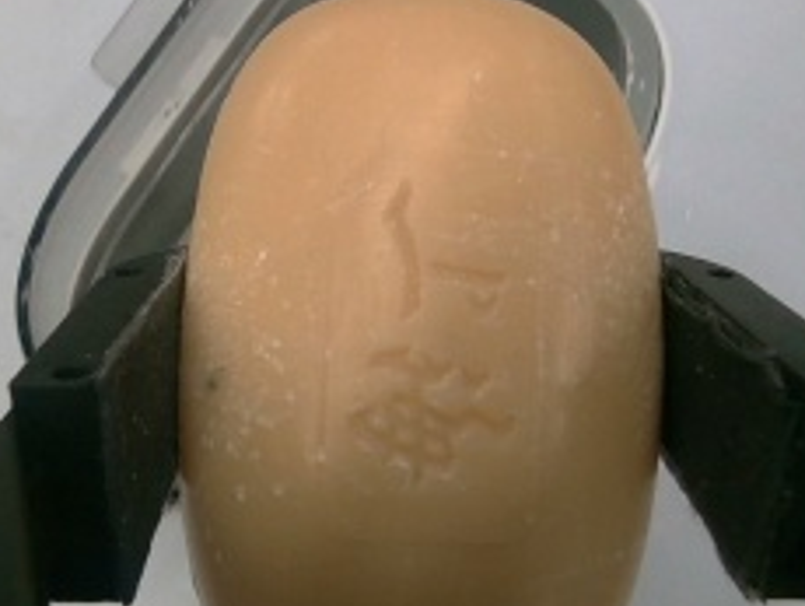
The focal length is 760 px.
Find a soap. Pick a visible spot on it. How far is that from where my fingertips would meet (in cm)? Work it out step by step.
Where the fingertips would meet: pixel (401, 289), depth ≈ 10.8 cm
Soap: pixel (421, 306), depth ≈ 7.6 cm
Ahead = object depth - fingertip depth = 7.6 - 10.8 = -3.2 cm
Right of the fingertips ≈ 0.1 cm
Down from the fingertips ≈ 0.3 cm
Straight-line distance = √(ahead² + right² + down²) = √((-3.2)² + 0.1² + 0.3²) = 3.2 cm
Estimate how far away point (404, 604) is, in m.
0.076
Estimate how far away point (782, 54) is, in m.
0.192
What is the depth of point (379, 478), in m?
0.075
